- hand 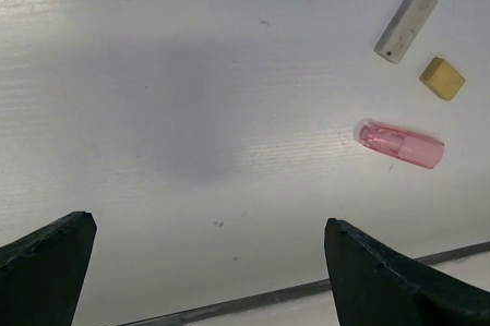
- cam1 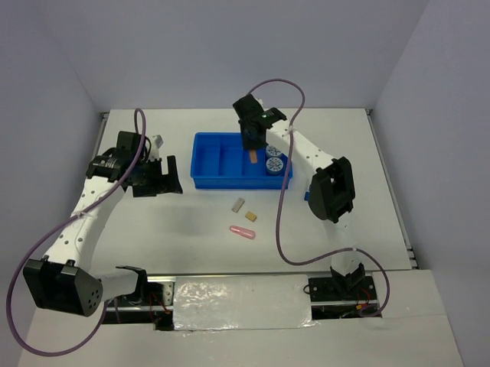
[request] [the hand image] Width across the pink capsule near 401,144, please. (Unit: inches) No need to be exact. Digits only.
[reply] 1
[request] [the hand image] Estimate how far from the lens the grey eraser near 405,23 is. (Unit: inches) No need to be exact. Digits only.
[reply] 13
